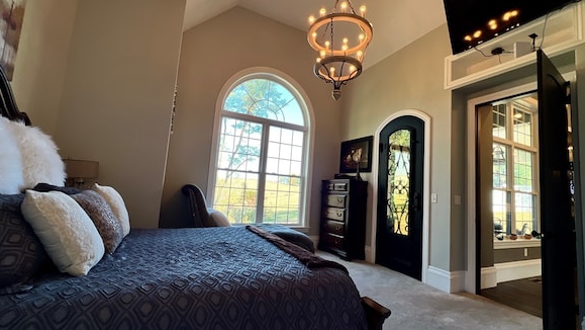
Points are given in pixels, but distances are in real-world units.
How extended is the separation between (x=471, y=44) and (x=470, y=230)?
215cm

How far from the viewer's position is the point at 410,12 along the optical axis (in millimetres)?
3860

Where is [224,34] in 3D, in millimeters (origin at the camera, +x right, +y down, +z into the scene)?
(-1111, -2148, 4665)

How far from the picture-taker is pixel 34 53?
2.39m

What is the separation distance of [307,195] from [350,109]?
1.85 metres

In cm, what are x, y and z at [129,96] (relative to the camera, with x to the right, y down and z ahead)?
(-178, -75, 313)

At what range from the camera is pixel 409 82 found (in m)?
4.07

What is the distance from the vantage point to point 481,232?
3.38 metres

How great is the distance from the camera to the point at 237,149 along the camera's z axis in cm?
483

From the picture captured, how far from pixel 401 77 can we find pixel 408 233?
233 cm

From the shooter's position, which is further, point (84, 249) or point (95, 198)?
point (95, 198)

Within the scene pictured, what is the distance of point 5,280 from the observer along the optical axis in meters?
0.91

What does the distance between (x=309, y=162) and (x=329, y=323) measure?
4143mm

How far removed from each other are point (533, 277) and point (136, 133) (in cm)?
573

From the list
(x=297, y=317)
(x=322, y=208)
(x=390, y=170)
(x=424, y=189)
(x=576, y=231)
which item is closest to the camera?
(x=297, y=317)

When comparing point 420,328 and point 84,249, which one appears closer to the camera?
point 84,249

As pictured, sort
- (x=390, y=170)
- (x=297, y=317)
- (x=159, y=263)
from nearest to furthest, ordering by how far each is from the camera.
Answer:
(x=297, y=317) → (x=159, y=263) → (x=390, y=170)

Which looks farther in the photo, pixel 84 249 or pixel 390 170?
pixel 390 170

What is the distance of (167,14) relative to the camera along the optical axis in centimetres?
337

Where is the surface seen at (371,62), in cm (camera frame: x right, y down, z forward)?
(140, -180, 486)

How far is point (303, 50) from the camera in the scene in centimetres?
533

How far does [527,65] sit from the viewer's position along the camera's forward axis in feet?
8.68

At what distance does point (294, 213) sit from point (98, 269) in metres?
4.12
